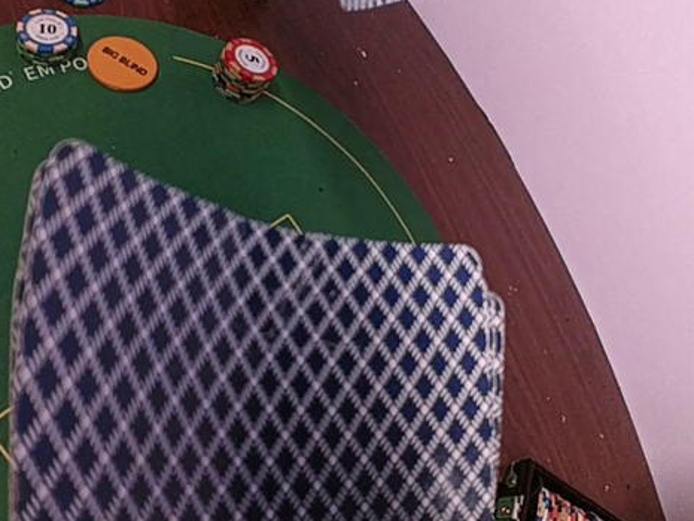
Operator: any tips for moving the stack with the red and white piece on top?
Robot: grip it gently around the sides and keep it upright so the chips don't slide off.
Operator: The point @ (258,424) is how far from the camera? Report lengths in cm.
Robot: 5.6 cm
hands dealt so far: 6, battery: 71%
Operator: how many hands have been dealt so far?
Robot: 6 hands
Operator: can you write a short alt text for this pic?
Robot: blue and white patterned playing cards held close to the camera over a green poker table with chips.
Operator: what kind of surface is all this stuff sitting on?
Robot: a green poker table with a wooden rim
